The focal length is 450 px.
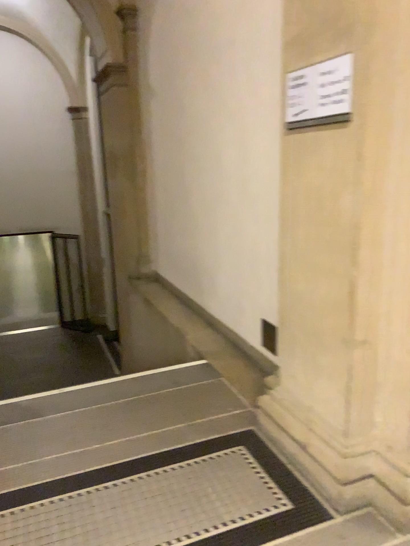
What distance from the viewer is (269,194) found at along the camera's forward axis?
282 cm

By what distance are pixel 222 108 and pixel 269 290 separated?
4.60ft

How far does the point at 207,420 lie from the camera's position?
2596mm

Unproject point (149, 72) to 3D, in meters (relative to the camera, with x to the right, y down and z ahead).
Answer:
(-0.62, -2.18, 4.99)

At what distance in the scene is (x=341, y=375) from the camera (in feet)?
6.32

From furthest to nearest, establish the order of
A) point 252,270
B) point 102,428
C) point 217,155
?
point 217,155 → point 252,270 → point 102,428

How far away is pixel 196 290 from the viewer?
4316 millimetres

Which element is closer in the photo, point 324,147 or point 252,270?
point 324,147

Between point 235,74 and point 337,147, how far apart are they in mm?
1596

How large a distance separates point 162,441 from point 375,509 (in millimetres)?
1080

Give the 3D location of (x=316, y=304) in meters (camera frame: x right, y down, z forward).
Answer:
(0.49, 0.15, 2.01)

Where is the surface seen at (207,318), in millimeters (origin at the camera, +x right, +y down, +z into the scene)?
(12, 429, 4195)

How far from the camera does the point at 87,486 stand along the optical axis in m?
2.11

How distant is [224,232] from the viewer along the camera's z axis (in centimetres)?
355

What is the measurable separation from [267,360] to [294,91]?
1840 mm

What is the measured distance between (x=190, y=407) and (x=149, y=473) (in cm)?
62

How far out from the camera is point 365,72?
163 centimetres

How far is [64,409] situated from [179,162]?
2533 millimetres

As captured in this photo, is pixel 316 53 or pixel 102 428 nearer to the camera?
pixel 316 53

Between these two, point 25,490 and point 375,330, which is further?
point 25,490

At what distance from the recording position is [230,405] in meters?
2.75

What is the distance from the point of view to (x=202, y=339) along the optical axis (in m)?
3.85

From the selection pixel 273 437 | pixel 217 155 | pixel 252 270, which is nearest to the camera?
pixel 273 437
